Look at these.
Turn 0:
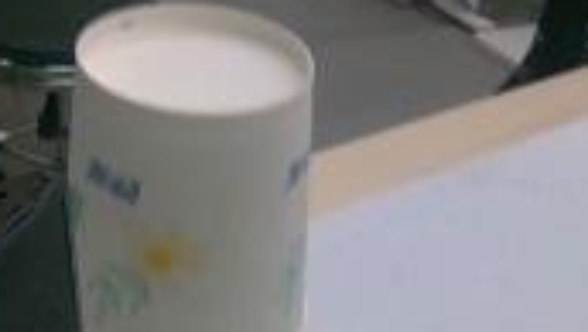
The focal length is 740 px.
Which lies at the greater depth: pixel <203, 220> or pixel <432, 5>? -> pixel <432, 5>
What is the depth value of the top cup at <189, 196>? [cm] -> 15.6 centimeters
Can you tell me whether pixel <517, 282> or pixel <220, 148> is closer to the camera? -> pixel <220, 148>
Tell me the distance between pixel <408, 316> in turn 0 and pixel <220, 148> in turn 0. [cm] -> 24.0 centimeters
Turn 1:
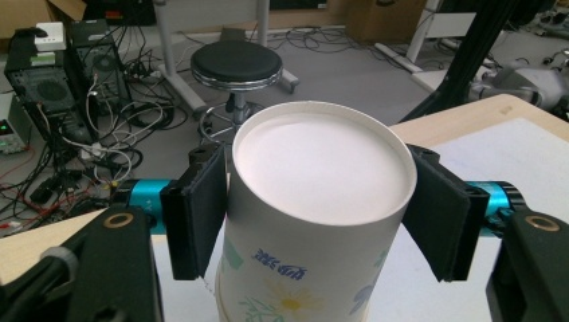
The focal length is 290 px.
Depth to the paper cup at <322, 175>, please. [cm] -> 7.6 centimeters
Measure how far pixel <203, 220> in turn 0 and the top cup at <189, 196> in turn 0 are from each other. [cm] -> 0.7 centimeters
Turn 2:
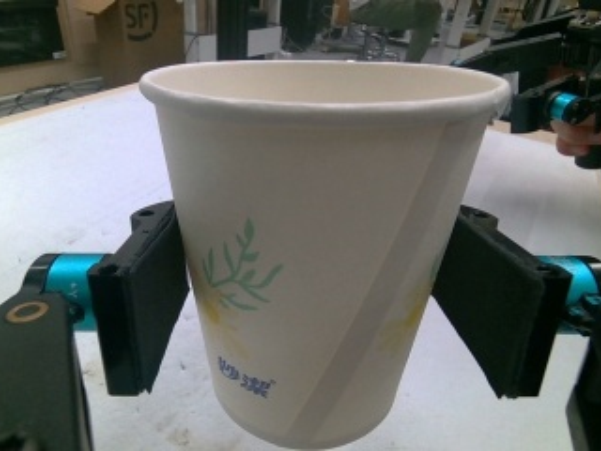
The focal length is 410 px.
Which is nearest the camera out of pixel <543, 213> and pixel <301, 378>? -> pixel <301, 378>
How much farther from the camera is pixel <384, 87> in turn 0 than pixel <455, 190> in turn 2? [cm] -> 185.9 centimeters
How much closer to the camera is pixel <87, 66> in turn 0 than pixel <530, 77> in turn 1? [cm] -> 138.0 centimeters
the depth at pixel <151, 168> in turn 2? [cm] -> 32.6 centimeters
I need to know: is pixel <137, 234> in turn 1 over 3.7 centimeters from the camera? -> yes
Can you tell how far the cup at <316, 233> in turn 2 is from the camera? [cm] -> 6.5 centimeters
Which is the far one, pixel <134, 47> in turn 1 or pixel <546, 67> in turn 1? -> pixel <546, 67> in turn 1
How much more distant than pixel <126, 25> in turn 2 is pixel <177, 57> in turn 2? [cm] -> 35.2 centimeters
